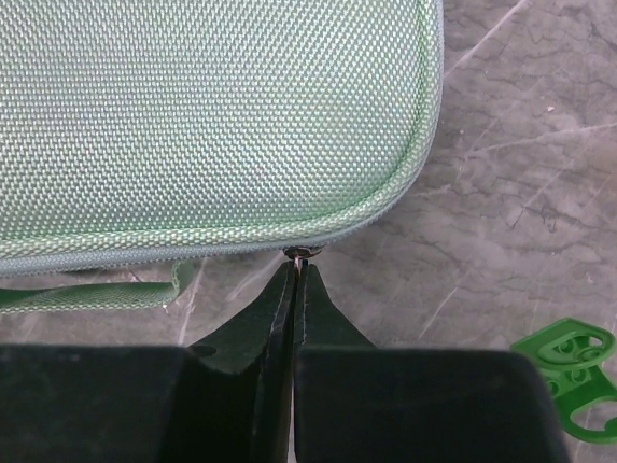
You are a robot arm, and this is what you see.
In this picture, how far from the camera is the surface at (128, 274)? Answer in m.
Roughly 0.20 meters.
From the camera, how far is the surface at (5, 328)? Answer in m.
Roughly 0.20 meters.
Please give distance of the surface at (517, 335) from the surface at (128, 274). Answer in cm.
Roughly 19 centimeters.
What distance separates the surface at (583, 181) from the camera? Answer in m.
Roughly 0.21 meters.
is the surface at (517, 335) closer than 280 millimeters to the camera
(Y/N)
Y.
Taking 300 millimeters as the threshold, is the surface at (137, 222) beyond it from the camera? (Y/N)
N.
